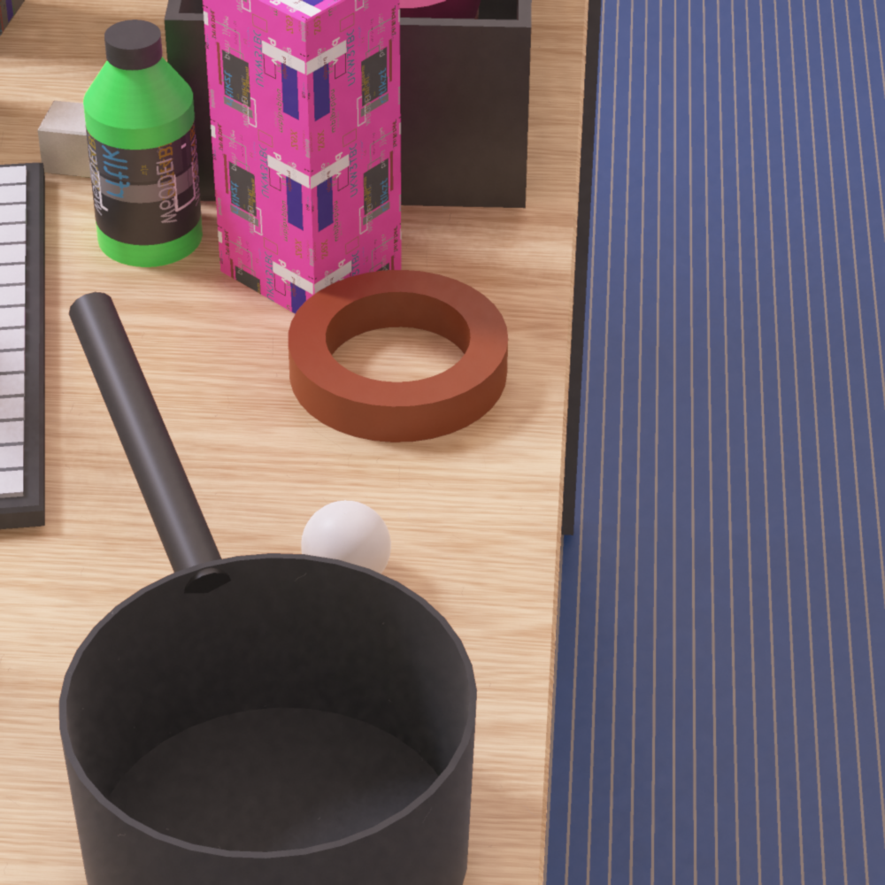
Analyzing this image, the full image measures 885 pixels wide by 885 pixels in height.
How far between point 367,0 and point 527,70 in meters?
0.146

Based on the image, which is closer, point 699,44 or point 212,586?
point 212,586

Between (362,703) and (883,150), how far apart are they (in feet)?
6.344

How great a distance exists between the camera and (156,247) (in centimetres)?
140.0

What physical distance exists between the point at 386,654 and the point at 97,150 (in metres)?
0.396

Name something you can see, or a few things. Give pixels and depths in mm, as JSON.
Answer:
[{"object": "block", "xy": [65, 140], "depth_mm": 1458}]

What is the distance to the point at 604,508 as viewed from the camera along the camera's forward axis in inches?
96.96

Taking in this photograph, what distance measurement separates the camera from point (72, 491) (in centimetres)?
126.6

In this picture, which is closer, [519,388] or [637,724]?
[519,388]

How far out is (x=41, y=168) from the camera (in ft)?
4.782

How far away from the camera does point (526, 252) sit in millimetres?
1420

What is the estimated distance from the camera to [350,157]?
1.323 metres

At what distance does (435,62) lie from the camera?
1.391 metres

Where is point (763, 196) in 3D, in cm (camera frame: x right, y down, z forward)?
(36.3, -27.9, 286.3)

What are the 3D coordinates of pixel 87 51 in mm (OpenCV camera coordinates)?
(-221, -243, 1578)

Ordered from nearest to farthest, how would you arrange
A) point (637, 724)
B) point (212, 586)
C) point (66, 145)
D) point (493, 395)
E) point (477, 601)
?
point (212, 586)
point (477, 601)
point (493, 395)
point (66, 145)
point (637, 724)

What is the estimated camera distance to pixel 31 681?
1167 mm

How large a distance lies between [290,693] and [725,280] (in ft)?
5.469
